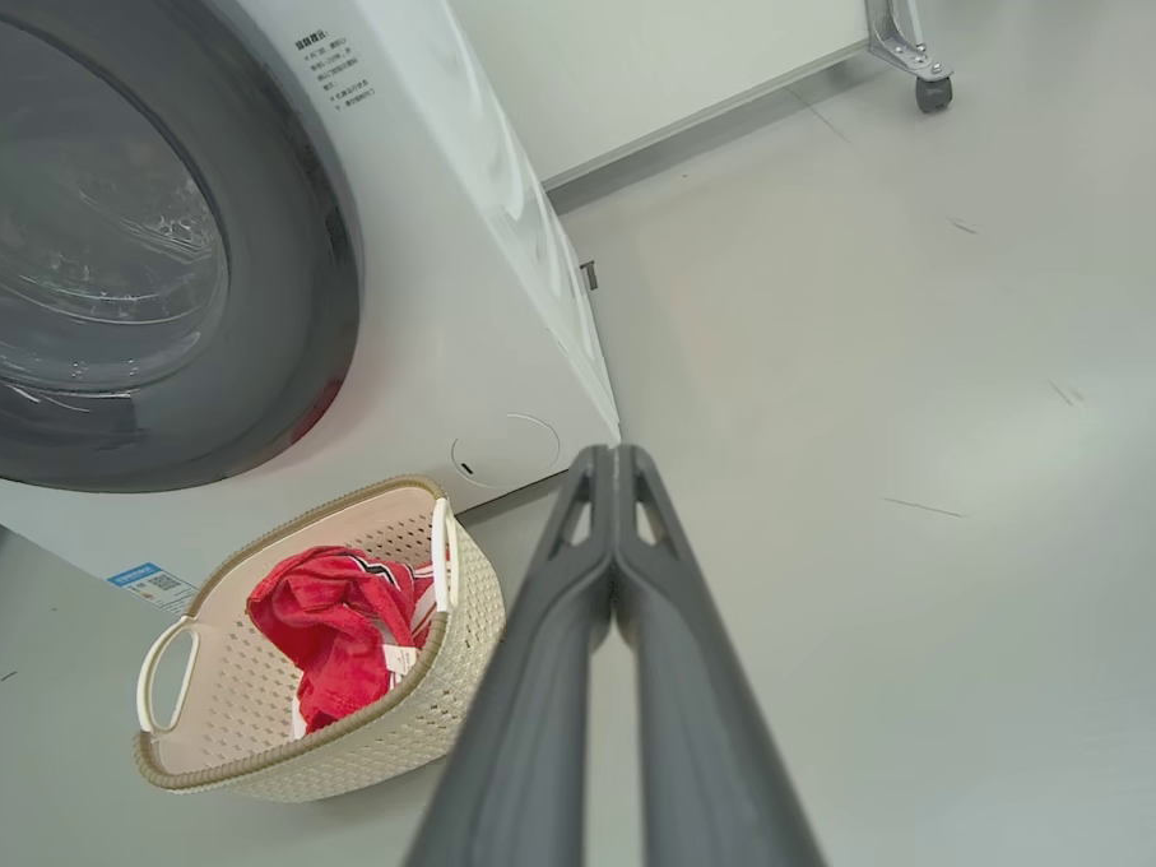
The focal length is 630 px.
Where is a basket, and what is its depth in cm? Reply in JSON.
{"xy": [330, 769], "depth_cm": 49.0}
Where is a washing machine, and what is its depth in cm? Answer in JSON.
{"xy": [177, 282], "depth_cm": 49.1}
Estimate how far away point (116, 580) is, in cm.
68.3
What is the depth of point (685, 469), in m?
0.656
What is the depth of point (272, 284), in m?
0.442
